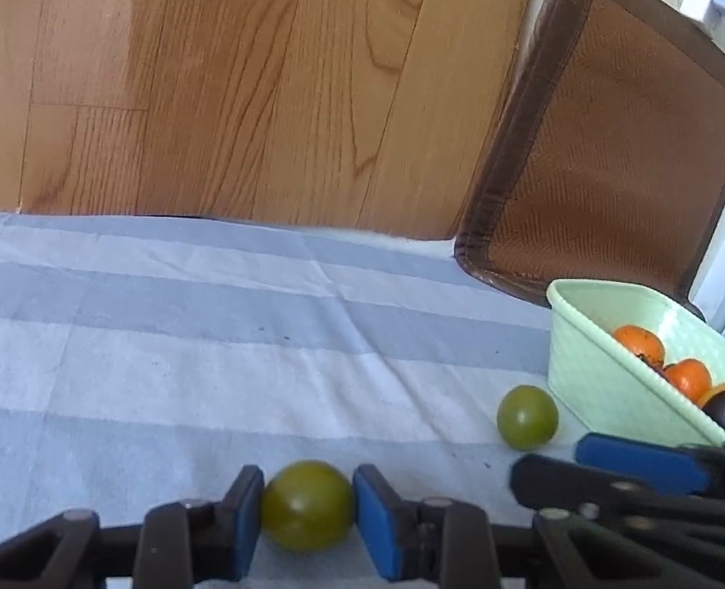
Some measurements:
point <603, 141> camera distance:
0.449 meters
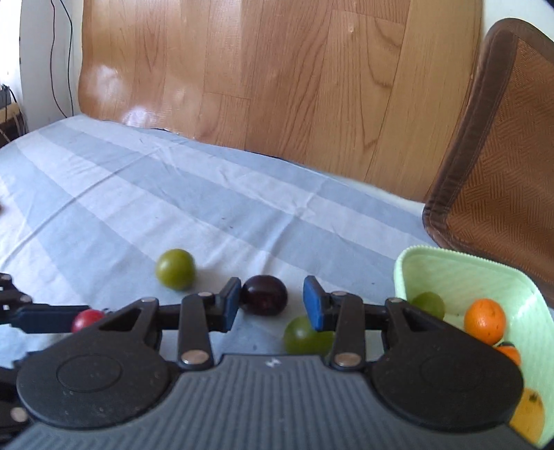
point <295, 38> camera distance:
0.261 meters
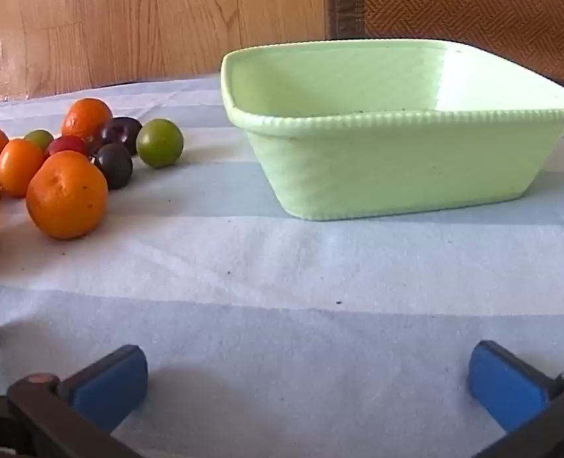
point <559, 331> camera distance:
0.154 meters
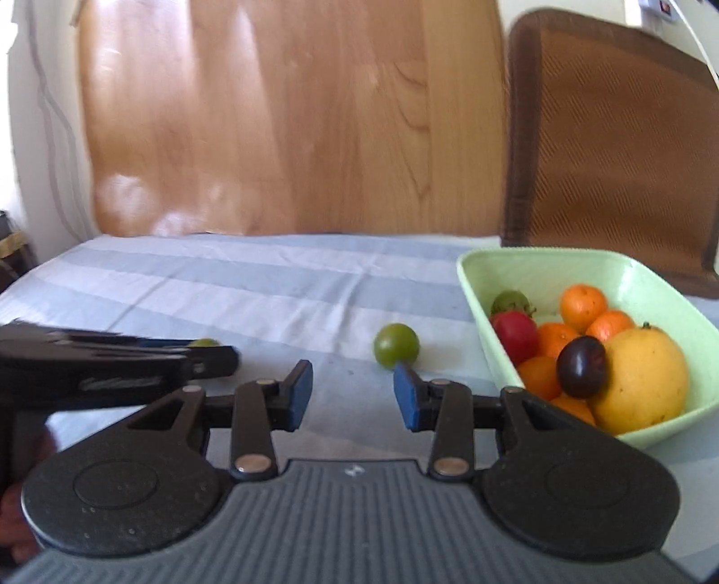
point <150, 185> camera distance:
0.499 meters
